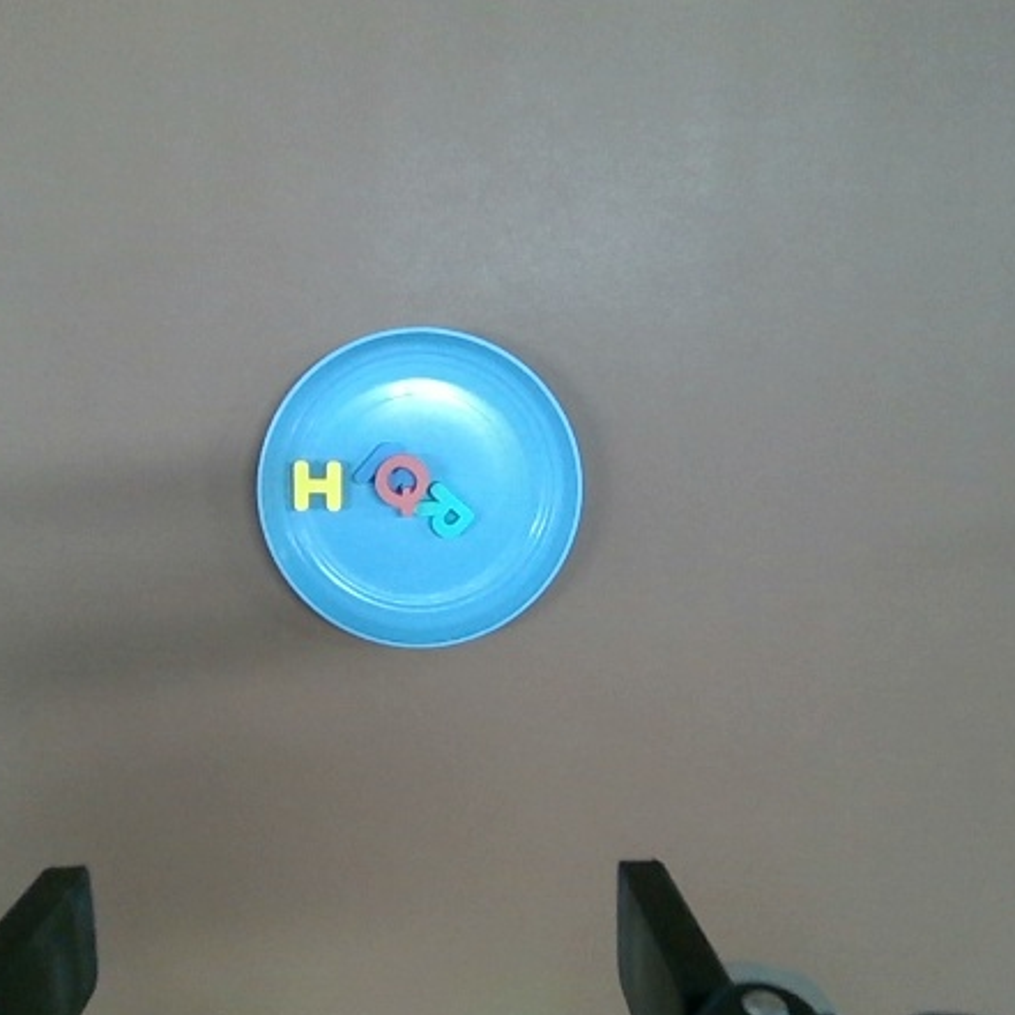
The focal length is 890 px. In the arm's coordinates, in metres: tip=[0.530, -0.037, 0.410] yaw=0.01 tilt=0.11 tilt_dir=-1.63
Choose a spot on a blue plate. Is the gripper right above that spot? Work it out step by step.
Blue plate: pixel (420, 466)
Spot straight below the gripper: (397, 503)
Error right in the picture ≈ 0.014 m
Error up in the picture ≈ 0.023 m
Picture right, in the arm's axes = (cos(yaw), sin(yaw)) = (cos(0.01), sin(0.01)) = (1.000, 0.010)
Picture up, in the arm's axes = (-sin(yaw), cos(yaw)) = (-0.010, 1.000)
Move = error right × picture right + error up × picture up = 0.014 × (1.000, 0.010) + 0.023 × (-0.010, 1.000) = (0.014, 0.023) m
New position = tip + move = (0.530, -0.037) + (0.014, 0.023) = (0.544, -0.014) m
Distance to move = √(0.014² + 0.023²) = 0.027 m
Lined up (within 0.02 m)? 0.027 ≥ 0.02, so no
